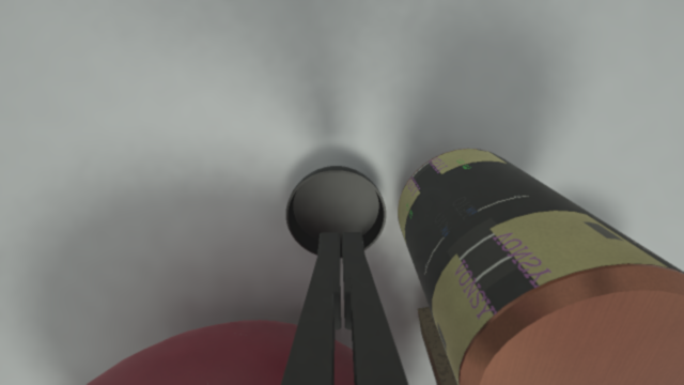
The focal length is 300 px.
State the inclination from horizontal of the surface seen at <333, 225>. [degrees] 0
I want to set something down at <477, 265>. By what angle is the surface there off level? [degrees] 90
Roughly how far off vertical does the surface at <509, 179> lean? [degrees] 0
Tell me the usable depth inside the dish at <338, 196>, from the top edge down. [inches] 0.5
